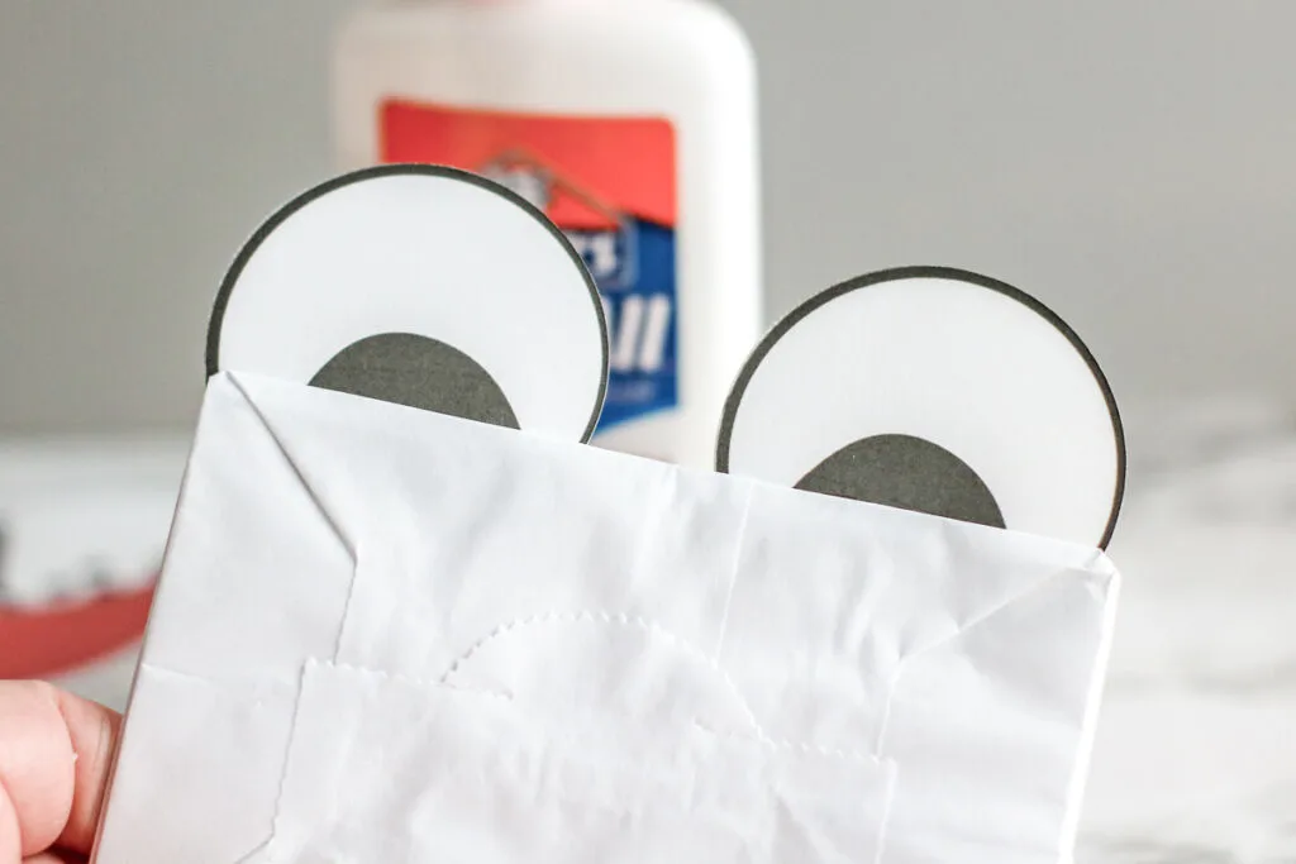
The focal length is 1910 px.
**What is the true 3D distance from the spot at pixel (660,726) to the round paper eye cutout at pixel (934,407)?
Options: 5.9 centimeters | 3.0 centimeters**
5.9 centimeters

**What is the true 3D distance from the spot at pixel (823,486) to the spot at pixel (981,573)?
Options: 2.7 centimeters | 5.9 centimeters**
2.7 centimeters

**I want to know how far the round paper eye cutout at pixel (934,407) is from the camera.
Options: 100.5 centimeters | 193.9 centimeters | 27.0 centimeters | 52.0 centimeters**
27.0 centimeters

**Give the depth of the spot at pixel (660,726) relative to the camera.
Options: 92.6 centimeters | 60.5 centimeters | 25.8 centimeters | 39.5 centimeters**
25.8 centimeters

**Depth estimate for the spot at pixel (823,486), please.
Options: 27.2 centimeters | 53.0 centimeters | 200.3 centimeters | 103.0 centimeters**
27.2 centimeters

